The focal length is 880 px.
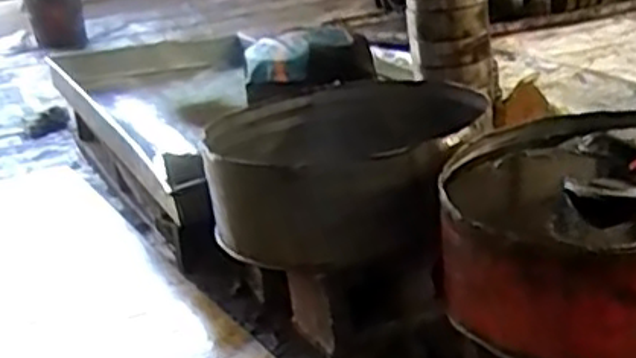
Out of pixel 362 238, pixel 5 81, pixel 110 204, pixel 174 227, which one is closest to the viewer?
pixel 362 238

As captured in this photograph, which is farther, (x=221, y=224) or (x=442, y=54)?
(x=442, y=54)

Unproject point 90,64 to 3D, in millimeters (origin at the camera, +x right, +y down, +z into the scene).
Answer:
(-564, -280, 2281)

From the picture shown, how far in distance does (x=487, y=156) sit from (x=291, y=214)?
0.320m

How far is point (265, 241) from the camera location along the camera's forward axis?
4.678 feet

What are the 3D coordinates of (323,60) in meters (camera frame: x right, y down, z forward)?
(0.012, -0.225, 1.717)

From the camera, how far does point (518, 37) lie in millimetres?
2834

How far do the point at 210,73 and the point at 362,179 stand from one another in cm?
104.4

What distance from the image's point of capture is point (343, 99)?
171.5 cm

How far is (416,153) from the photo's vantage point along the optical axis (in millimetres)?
1352

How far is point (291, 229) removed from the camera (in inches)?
55.10

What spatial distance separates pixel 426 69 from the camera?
1.911m

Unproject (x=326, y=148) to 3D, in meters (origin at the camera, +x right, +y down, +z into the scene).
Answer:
(0.017, -0.057, 1.706)

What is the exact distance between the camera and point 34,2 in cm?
280.0

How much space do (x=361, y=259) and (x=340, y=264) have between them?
1.42 inches

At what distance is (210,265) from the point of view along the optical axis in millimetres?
1729

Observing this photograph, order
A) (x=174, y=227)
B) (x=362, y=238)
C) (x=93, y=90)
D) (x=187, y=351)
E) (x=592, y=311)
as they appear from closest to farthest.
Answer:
(x=592, y=311)
(x=362, y=238)
(x=187, y=351)
(x=174, y=227)
(x=93, y=90)

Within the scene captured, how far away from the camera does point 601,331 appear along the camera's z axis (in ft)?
3.415

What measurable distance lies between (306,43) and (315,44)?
0.018m

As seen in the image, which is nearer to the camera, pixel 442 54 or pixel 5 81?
pixel 442 54

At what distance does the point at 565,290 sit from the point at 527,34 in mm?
1929

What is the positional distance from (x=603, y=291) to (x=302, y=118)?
80.0cm

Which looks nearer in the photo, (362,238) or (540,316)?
(540,316)
